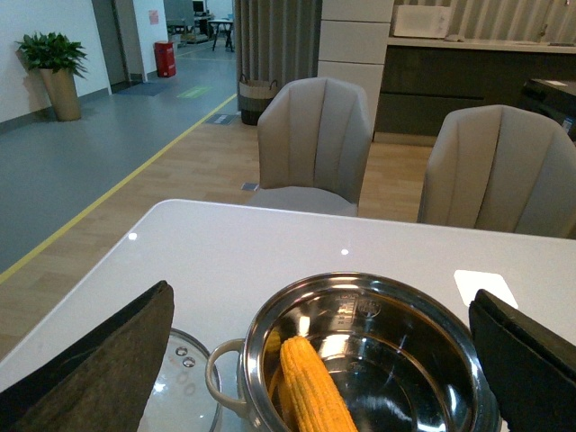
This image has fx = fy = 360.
* **pixel (481,181) depth from viewpoint (millimeters):** 1191
* **pixel (347,184) ↔ pixel (268,383) distance (millimeters):** 1217
* **nearest pick (pixel (268,383), pixel (370,290)):** pixel (268,383)
* **est. distance pixel (370,290) to pixel (481,181) (millimeters):** 964
* **pixel (347,184) or pixel (420,412) in front:** pixel (420,412)
